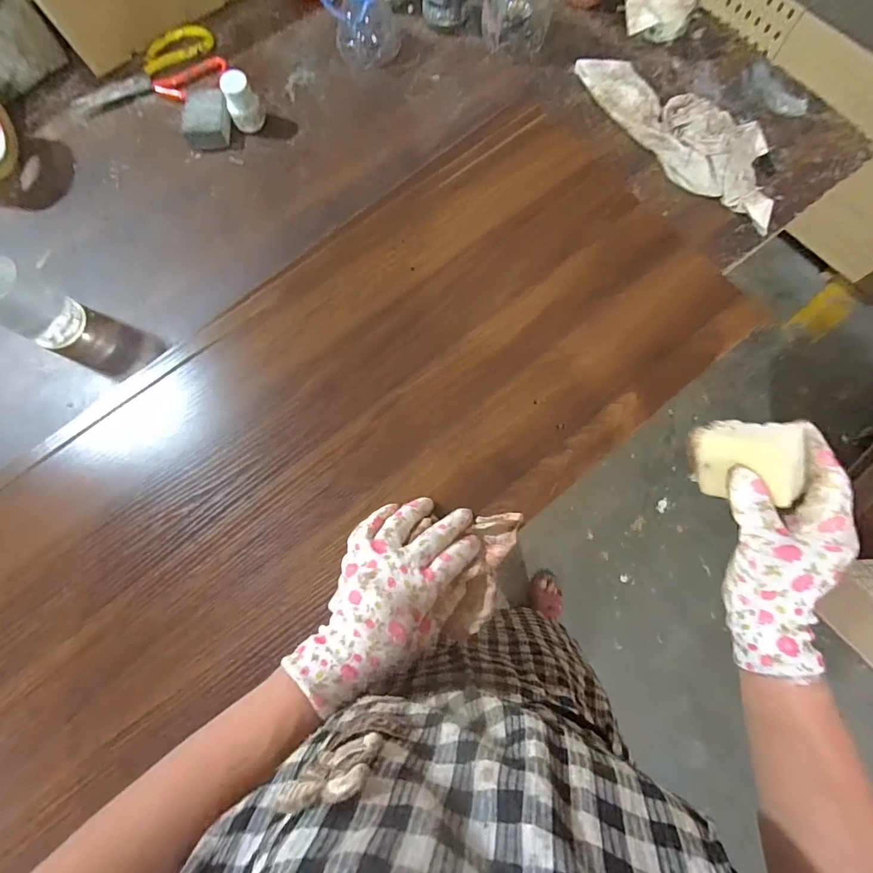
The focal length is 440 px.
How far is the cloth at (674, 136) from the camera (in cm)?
54.4
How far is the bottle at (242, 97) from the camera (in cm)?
55.1
